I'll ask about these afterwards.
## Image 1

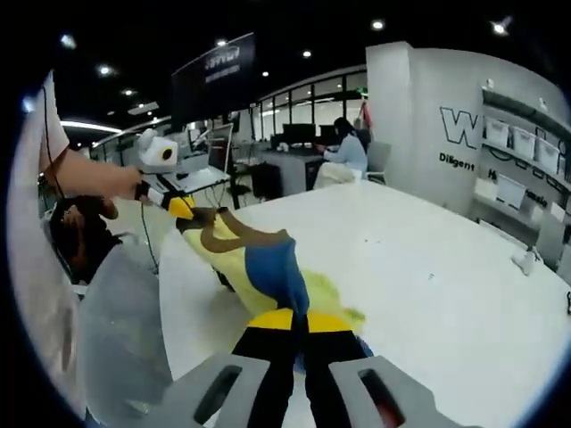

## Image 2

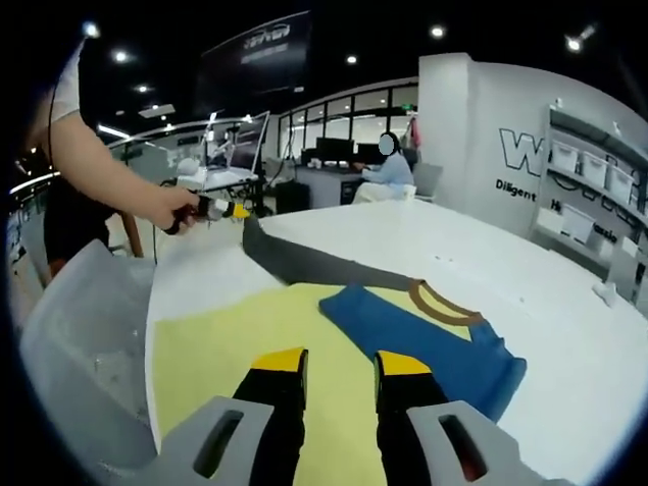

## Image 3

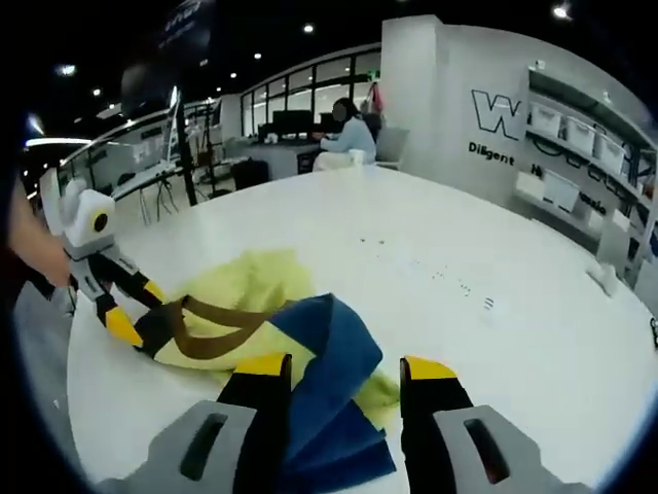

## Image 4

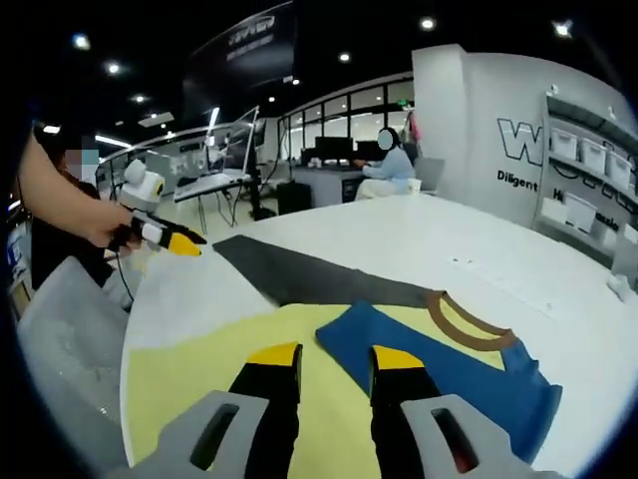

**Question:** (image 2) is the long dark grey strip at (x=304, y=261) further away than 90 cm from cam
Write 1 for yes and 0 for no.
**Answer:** 0

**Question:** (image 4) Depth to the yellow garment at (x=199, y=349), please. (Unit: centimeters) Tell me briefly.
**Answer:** Estimated at 19.4 cm.

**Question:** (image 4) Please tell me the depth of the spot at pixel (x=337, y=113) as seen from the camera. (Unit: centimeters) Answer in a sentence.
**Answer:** I'd estimate 422.4 cm.

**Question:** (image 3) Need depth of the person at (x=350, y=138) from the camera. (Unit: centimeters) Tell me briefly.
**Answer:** 178.7 cm or so.

